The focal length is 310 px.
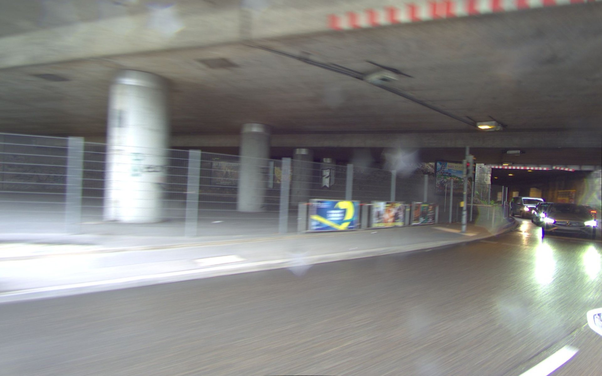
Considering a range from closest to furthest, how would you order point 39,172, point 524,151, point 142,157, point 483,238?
point 142,157
point 483,238
point 524,151
point 39,172

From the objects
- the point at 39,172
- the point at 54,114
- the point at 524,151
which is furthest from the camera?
the point at 39,172

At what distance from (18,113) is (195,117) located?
1119 cm

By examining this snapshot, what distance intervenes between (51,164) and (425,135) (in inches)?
1463

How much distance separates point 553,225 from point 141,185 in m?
16.4

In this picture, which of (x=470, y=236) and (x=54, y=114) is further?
(x=54, y=114)

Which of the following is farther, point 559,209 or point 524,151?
point 524,151

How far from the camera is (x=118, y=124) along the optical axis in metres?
8.90

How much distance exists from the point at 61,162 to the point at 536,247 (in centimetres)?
4156

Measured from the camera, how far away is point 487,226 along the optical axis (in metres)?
14.0

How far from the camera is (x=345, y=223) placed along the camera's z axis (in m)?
9.94

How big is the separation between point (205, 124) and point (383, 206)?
11.7 metres

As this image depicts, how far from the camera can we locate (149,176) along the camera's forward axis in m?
9.27

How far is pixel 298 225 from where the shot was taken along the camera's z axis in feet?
33.1

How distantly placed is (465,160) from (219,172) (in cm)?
2599

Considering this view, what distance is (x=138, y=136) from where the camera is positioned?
901 centimetres

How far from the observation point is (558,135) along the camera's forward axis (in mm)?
17353

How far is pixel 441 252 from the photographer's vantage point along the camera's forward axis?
26.0ft

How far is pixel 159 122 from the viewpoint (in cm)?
941

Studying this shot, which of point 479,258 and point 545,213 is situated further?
point 545,213

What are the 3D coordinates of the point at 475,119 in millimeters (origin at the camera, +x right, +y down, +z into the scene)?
(7312, -2871, 13078)

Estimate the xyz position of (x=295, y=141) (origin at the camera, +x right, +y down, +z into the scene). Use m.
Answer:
(-0.58, -3.44, 22.47)

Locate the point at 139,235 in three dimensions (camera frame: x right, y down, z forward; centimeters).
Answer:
(-385, 102, 725)
